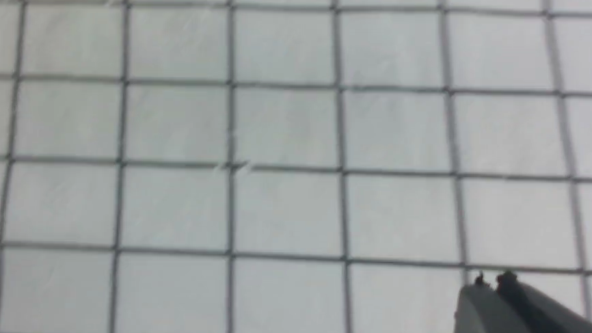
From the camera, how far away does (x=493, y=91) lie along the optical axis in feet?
0.919

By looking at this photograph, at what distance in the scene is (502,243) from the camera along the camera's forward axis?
0.262 m

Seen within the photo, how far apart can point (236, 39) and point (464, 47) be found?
0.102 m

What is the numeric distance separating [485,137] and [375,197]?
55 mm

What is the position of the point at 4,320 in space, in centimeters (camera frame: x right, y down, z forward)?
(-11.8, 6.3, 24.4)

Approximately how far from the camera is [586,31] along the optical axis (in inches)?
11.45

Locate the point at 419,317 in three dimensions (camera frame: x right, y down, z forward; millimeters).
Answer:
(50, 61, 253)

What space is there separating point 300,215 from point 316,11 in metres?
0.095

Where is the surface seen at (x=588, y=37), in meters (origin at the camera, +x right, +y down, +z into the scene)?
(0.130, -0.057, 0.290)

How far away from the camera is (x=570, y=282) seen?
259 millimetres

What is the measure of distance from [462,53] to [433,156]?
5.1 centimetres

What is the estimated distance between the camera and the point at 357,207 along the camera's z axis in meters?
0.263

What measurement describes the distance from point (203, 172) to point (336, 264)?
2.70 inches

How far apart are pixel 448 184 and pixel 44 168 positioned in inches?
6.80

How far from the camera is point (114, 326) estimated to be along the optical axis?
0.246 m

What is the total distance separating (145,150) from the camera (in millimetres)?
265

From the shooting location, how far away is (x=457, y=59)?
28.4 cm

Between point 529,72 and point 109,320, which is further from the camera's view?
point 529,72

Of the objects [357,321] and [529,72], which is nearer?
[357,321]

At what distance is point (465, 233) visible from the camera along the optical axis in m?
0.262
